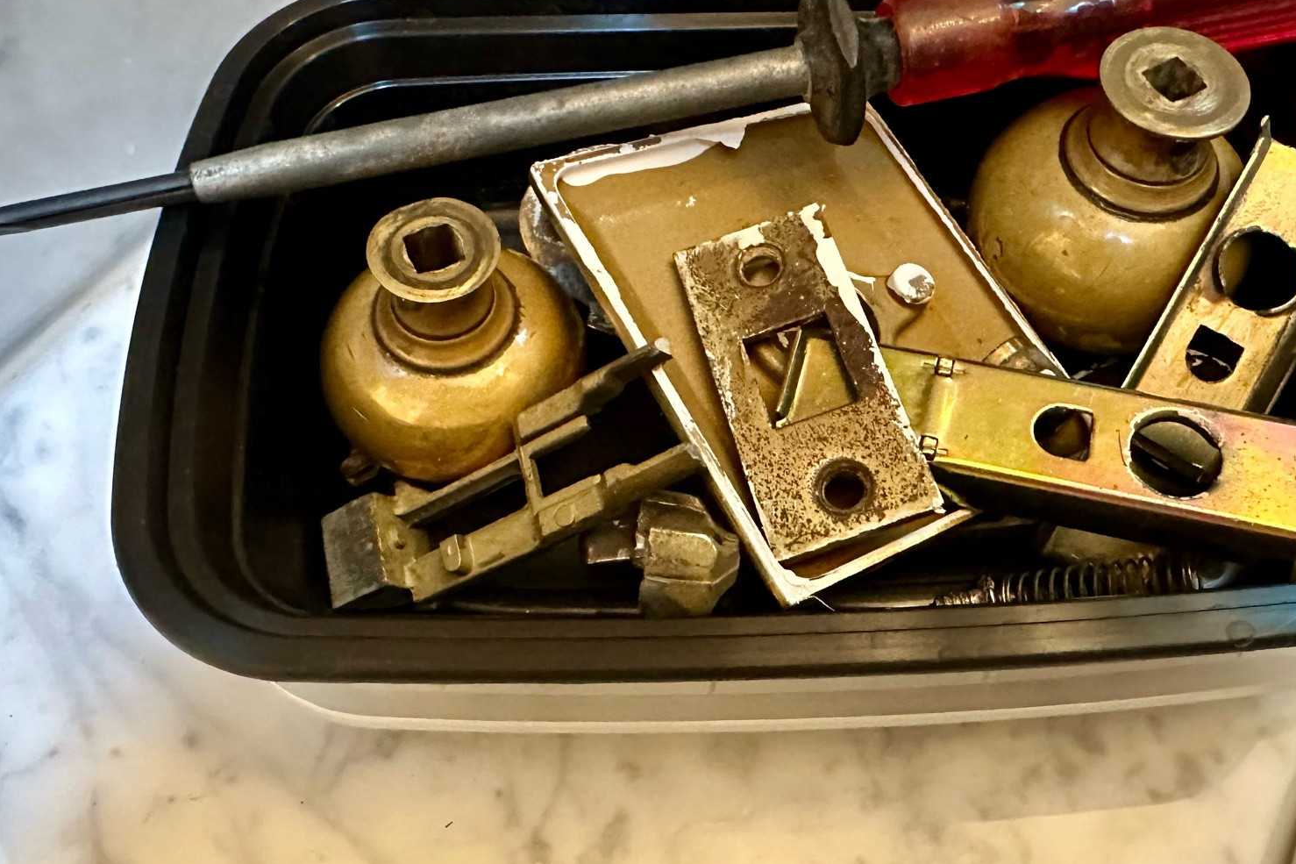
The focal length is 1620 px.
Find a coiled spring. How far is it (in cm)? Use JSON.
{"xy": [1084, 581], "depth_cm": 27.1}
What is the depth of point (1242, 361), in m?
0.277
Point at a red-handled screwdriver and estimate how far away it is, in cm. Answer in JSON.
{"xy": [847, 62], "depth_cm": 27.0}
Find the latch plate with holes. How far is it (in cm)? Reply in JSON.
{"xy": [1117, 459], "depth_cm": 25.6}
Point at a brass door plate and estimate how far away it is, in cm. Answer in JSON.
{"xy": [737, 194], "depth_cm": 29.2}
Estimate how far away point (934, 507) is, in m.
0.252
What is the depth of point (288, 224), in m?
0.283
